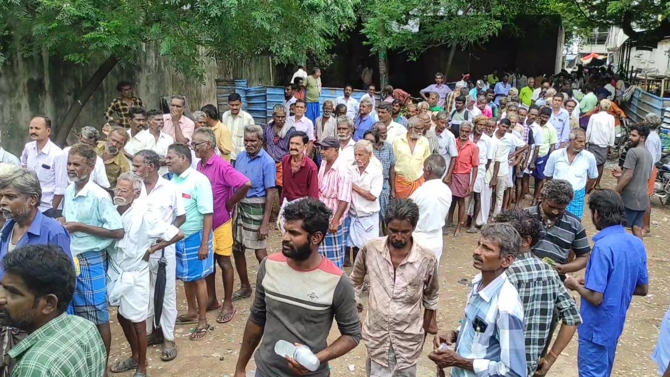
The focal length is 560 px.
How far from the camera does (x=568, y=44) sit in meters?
35.5

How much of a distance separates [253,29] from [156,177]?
372 cm

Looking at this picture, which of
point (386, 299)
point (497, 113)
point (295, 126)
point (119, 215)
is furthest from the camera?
point (497, 113)

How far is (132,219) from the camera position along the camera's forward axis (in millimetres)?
4164

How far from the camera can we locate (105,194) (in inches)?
159

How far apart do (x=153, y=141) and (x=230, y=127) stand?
164 cm

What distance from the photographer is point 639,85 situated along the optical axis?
20.1 metres

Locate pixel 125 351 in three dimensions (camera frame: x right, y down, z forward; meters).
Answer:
(-1.83, 1.42, 4.89)

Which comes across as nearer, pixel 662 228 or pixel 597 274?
pixel 597 274

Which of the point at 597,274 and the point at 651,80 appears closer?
the point at 597,274

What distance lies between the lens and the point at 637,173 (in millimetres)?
7188

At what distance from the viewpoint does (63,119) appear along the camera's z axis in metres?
8.44

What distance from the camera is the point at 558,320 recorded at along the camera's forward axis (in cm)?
318

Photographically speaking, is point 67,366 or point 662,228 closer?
point 67,366

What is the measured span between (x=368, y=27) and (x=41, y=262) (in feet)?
49.8

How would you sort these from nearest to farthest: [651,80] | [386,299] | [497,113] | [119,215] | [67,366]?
1. [67,366]
2. [386,299]
3. [119,215]
4. [497,113]
5. [651,80]

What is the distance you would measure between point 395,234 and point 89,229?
213cm

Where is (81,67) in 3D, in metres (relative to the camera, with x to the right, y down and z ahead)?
(-4.11, -1.95, 9.09)

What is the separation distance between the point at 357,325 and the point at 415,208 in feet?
3.24

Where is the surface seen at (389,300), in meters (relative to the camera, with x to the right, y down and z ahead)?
(0.34, 0.70, 3.50)

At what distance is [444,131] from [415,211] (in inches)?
189

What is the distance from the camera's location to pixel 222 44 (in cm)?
784

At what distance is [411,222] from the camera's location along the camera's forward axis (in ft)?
11.5
